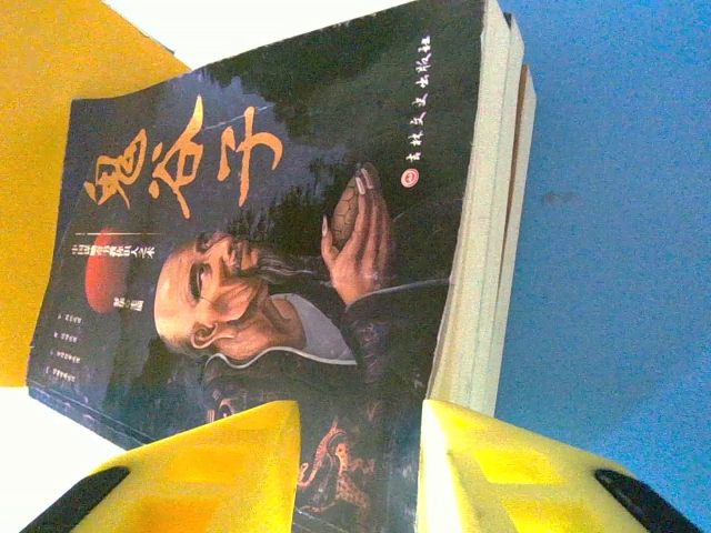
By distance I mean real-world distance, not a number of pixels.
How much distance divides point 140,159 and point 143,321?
0.224ft

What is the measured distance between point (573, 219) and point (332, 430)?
9.2 centimetres

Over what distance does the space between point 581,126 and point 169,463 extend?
0.463 ft

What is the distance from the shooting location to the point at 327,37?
0.13m

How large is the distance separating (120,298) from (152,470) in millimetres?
124

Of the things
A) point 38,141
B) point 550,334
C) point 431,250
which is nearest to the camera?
point 431,250

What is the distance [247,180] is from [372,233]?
0.172 ft

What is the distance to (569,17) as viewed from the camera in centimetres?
14.5

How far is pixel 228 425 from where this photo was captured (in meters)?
0.08

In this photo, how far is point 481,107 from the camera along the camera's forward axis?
9.8 cm

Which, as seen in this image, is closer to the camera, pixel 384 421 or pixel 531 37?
pixel 384 421

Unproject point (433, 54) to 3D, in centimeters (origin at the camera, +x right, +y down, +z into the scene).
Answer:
(2.0, -5.2, 10.6)

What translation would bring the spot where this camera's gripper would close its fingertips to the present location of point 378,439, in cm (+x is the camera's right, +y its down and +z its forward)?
(0.4, 0.6, 0.6)

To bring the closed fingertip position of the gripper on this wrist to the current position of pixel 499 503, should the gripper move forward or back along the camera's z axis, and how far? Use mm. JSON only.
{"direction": "back", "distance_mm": 38}

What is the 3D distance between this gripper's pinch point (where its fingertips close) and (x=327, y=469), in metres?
0.02

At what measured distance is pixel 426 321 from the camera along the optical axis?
0.10m

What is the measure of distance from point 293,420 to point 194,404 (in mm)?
63

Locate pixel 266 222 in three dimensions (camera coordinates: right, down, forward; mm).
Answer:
(-26, -13, 130)

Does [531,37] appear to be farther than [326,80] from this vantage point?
Yes

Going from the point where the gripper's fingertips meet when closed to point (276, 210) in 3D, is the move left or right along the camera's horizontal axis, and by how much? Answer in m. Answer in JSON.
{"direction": "left", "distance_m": 0.024}

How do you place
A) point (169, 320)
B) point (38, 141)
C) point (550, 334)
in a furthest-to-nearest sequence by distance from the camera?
point (38, 141) → point (169, 320) → point (550, 334)

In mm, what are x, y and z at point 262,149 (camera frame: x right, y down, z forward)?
(-28, -37, 137)

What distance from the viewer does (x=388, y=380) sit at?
100mm

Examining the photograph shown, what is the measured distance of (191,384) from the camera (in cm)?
13.8

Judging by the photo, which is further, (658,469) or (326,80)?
(326,80)

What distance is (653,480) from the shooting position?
0.10m

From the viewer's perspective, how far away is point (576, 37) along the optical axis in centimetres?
14.2
